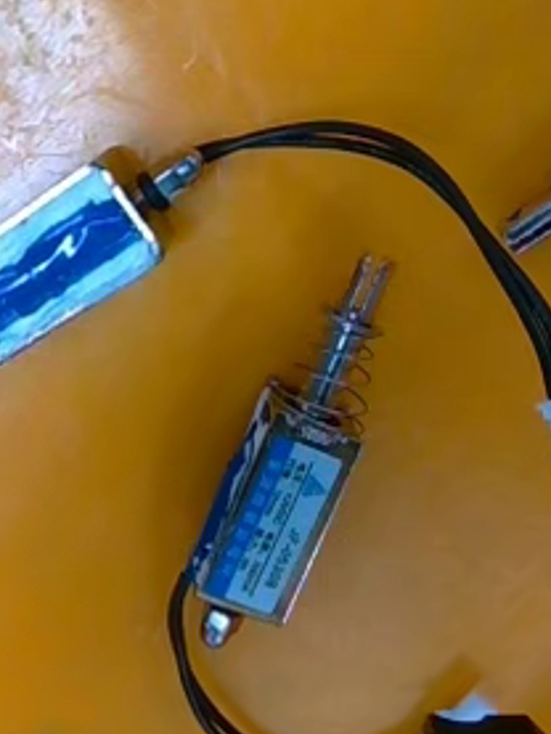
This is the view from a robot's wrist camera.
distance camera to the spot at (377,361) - 155 millimetres
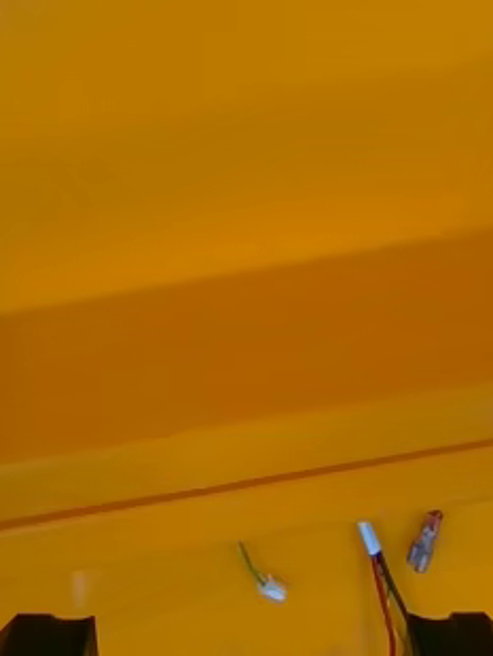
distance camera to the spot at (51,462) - 187 millimetres
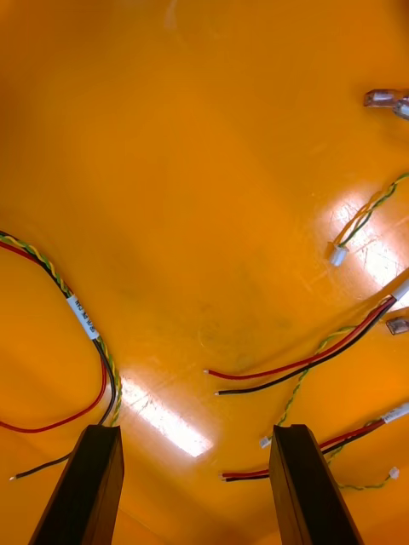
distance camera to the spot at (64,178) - 132 millimetres
